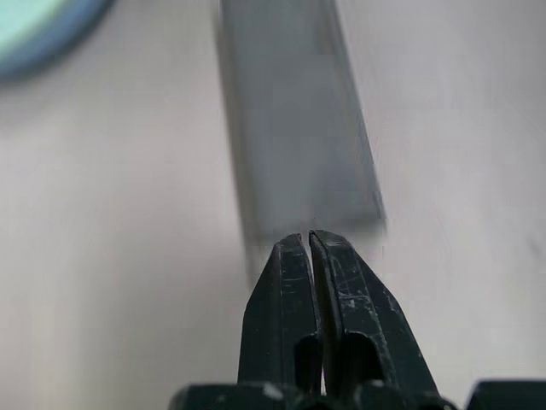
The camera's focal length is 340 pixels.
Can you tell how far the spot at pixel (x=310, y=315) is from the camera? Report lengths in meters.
0.064 m
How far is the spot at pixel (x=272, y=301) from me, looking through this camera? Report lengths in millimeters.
67 mm
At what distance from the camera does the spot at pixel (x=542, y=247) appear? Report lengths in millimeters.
152 mm
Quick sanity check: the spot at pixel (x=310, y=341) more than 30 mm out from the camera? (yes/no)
yes
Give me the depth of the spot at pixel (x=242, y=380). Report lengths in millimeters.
56 mm
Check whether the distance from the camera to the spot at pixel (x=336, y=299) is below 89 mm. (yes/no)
yes
